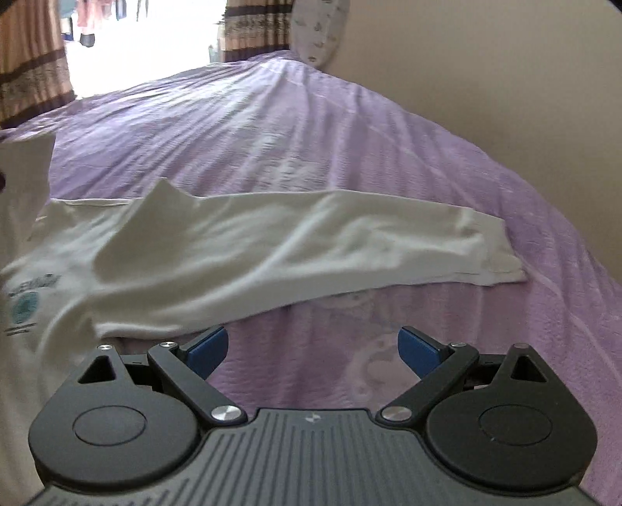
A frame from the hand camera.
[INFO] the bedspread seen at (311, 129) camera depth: 44.5 cm
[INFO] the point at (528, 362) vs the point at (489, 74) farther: the point at (489, 74)
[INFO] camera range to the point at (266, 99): 59.2 cm
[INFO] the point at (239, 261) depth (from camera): 23.3 cm
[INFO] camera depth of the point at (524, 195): 32.5 cm
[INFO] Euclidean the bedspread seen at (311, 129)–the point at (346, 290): 33.1 cm
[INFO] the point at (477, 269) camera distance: 23.6 cm
